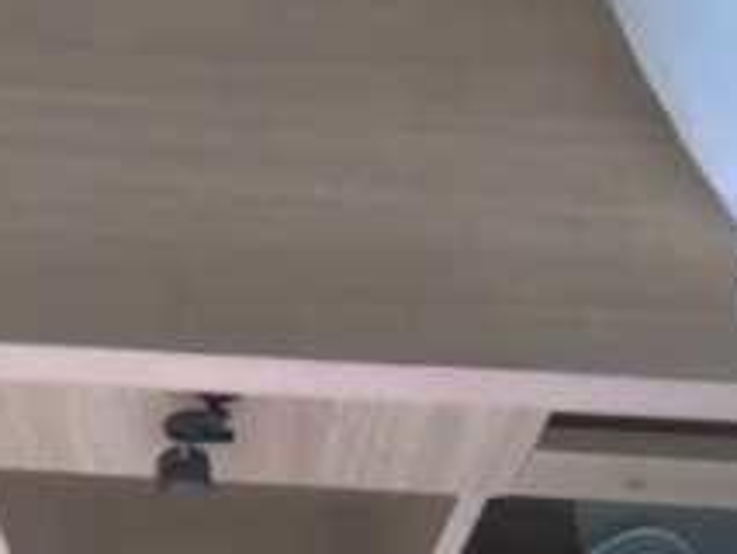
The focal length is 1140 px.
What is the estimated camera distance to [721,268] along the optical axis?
1.619ft

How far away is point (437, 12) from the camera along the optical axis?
564mm

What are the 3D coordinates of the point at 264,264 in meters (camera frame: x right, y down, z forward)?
(-0.044, -0.004, 0.464)

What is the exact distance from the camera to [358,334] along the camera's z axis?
450 millimetres

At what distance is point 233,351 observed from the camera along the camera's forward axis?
437mm

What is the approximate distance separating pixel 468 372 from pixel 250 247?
10.0cm

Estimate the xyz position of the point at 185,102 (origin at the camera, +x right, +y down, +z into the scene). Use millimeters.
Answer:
(-84, -77, 511)

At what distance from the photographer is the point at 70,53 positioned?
52.0 cm

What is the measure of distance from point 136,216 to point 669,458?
0.268 metres

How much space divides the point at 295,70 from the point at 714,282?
20.0cm

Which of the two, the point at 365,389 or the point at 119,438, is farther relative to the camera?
the point at 119,438

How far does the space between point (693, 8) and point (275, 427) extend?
0.239 meters

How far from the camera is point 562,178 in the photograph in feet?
1.677

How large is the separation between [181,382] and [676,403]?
192mm

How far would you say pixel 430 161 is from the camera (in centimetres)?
50.7

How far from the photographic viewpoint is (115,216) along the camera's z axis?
46.9 cm

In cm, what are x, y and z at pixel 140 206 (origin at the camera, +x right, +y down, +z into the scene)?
(-9.7, -2.8, 47.3)

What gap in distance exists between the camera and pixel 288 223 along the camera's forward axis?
478 millimetres

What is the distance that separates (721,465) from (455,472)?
119 millimetres
